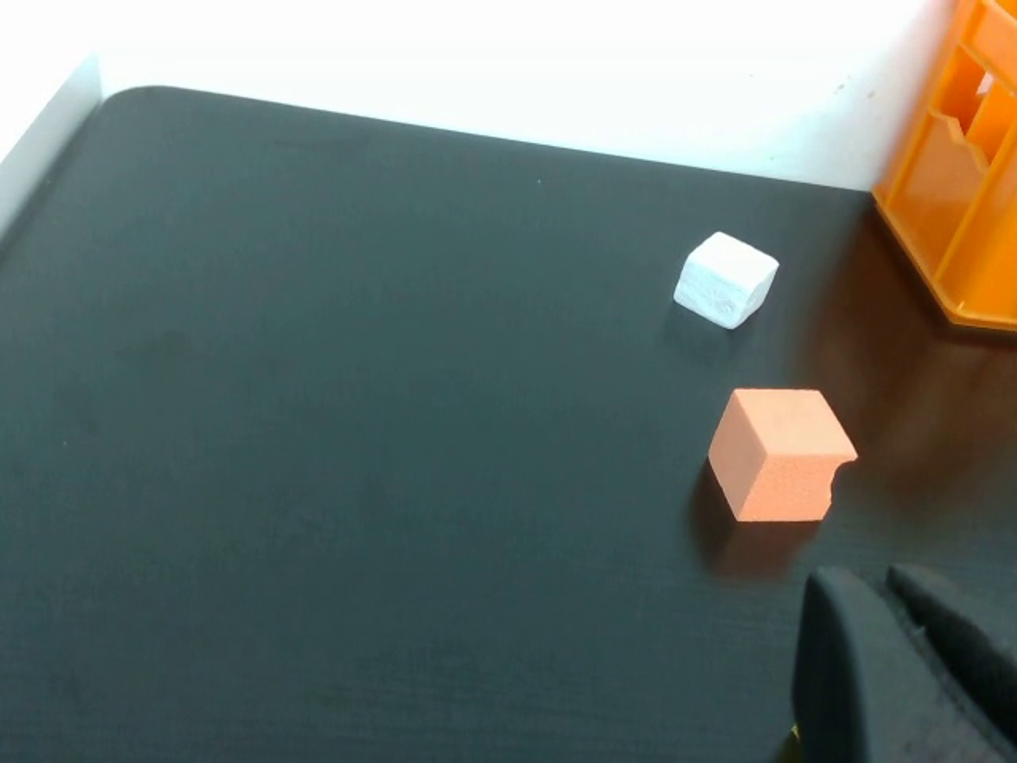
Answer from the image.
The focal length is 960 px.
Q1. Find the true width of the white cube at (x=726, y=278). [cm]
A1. 4.4

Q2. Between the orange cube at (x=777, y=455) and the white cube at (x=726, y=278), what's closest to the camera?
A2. orange cube

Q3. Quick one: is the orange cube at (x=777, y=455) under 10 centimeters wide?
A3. Yes

